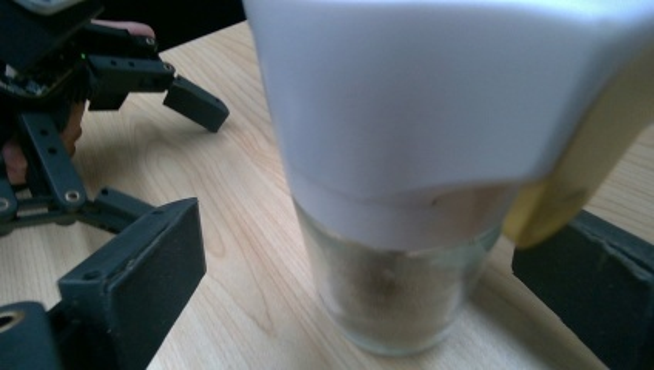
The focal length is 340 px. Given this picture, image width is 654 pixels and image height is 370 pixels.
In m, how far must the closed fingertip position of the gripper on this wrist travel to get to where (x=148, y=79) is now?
0.147

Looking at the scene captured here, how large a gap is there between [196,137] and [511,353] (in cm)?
19.8

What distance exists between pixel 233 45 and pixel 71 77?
154 millimetres

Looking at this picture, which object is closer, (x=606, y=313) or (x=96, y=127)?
(x=606, y=313)

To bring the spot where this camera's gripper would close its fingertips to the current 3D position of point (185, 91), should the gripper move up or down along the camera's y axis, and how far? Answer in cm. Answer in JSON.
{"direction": "up", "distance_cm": 6.2}

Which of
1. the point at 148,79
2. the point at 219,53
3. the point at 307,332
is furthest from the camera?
the point at 219,53

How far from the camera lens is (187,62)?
28.0 cm

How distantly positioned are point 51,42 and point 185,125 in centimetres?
8.6

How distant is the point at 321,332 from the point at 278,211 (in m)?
0.063

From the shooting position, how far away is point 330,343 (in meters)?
0.128

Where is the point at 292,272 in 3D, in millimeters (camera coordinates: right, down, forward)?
(-15, 39, 148)

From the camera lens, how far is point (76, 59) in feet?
0.549

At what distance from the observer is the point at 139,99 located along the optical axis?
248mm

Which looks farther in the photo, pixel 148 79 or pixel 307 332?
pixel 148 79

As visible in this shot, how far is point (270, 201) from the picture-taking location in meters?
0.174

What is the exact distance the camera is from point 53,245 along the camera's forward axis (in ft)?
0.558

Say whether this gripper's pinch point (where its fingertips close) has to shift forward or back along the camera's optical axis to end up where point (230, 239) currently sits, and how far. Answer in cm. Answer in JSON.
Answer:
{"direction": "forward", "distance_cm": 5.2}

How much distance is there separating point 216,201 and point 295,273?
63 mm

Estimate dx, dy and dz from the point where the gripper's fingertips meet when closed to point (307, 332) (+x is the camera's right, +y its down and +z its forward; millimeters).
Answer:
(-16, 51, 18)

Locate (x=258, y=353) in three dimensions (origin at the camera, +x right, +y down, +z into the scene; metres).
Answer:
(-0.026, 0.065, 0.128)

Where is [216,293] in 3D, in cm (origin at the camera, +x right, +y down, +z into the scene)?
(-4.8, 4.8, 14.6)

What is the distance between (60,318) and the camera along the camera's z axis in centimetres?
5.6

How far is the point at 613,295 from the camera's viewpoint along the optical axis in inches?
2.61

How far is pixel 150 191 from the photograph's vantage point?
0.612 ft

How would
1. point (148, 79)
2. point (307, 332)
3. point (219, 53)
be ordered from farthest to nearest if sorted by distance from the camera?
point (219, 53) > point (148, 79) > point (307, 332)

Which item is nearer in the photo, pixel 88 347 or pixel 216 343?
pixel 88 347

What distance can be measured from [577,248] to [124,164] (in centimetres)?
22.2
